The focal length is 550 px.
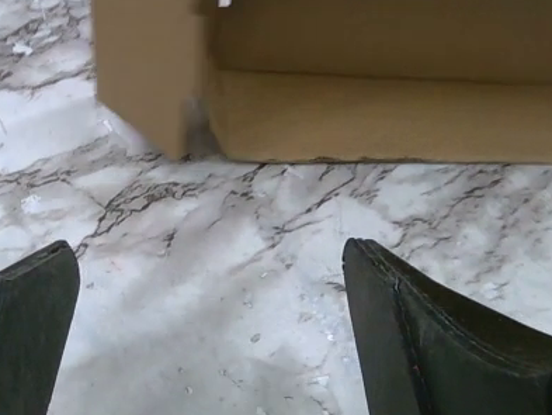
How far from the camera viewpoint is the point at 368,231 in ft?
0.708

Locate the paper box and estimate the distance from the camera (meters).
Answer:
(415, 7), 0.212 meters

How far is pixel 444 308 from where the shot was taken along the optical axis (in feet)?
0.319

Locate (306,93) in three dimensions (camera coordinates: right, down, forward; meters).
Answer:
(0.013, -0.049, 0.237)

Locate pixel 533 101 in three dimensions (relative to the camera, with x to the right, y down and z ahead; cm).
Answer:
(11.9, -4.9, 26.2)

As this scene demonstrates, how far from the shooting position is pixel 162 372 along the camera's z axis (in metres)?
0.174

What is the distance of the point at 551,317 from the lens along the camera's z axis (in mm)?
212

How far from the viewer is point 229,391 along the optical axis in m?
0.175

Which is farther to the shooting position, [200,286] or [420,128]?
[420,128]

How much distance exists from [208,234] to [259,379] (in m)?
0.054

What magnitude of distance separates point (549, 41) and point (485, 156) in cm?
5.6

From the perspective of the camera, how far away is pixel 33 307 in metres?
0.113

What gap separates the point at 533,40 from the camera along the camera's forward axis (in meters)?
0.238

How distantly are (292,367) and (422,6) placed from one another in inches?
5.58

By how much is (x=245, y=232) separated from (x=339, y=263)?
0.036 m

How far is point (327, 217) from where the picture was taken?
0.216 metres

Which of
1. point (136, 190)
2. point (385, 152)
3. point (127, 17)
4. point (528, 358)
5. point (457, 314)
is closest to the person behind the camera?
point (528, 358)

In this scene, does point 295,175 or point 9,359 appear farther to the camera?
point 295,175
